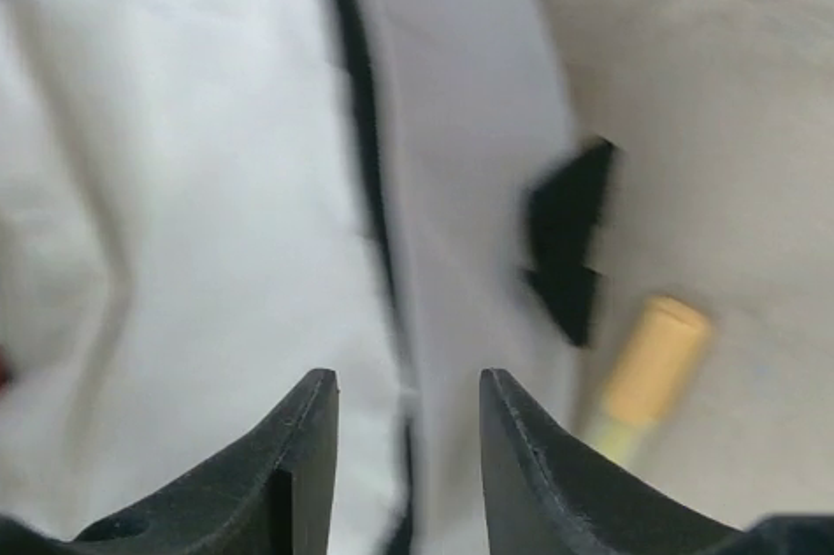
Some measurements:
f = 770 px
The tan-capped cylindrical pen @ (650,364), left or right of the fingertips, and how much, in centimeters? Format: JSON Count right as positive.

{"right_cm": 8.3}

